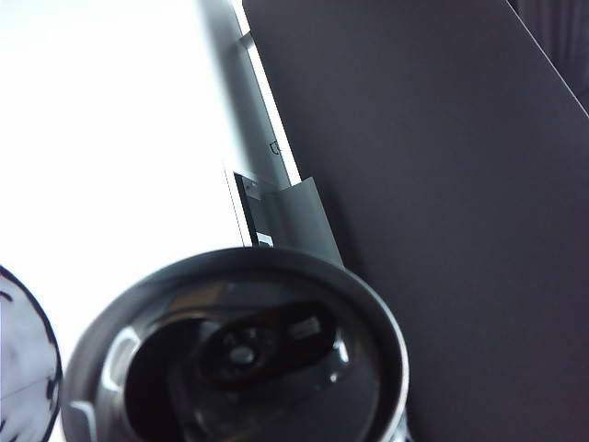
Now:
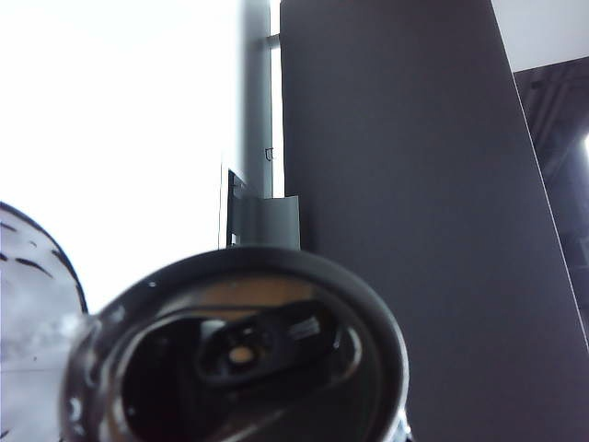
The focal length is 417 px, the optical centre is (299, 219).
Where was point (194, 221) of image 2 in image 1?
[211, 231]
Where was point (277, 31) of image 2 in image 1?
[247, 29]
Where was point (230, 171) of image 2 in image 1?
[236, 174]
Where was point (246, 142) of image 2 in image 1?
[246, 143]
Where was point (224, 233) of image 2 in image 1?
[247, 234]
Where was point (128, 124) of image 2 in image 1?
[112, 158]
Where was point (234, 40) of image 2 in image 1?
[204, 52]
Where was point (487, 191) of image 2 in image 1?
[501, 103]
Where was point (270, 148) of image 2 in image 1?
[274, 142]
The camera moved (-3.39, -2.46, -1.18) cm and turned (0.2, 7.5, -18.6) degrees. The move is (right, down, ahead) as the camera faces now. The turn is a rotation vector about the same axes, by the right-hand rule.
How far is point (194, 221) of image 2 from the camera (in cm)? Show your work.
Match in image 1: (211, 231)
Lens distortion: small
Without the rotation = (211, 231) rotated by (-0.2, -7.5, 18.6) degrees = (154, 194)
Disparity in x = 154 - 194 = -40 px
Pixels from centre = 154 - 299 = -145 px
Depth = (focal length × move right - pixels from centre × move ahead) / disparity = (417 × (-3.39) - (-145) × (-1.18)) / (-40) = (-1413.63 - 171.1) / (-40) = -1584.73 / (-40) = 39.6 cm
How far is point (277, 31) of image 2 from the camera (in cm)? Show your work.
Match in image 1: (247, 29)
Lens distortion: small
Without the rotation = (247, 29) rotated by (-0.2, -7.5, 18.6) degrees = (256, 12)
Disparity in x = 256 - 277 = -21 px
Pixels from centre = 256 - 299 = -43 px
Depth = (focal length × move right - pixels from centre × move ahead) / disparity = (417 × (-3.39) - (-43) × (-1.18)) / (-21) = (-1413.63 - 50.74) / (-21) = -1464.37 / (-21) = 69.7 cm
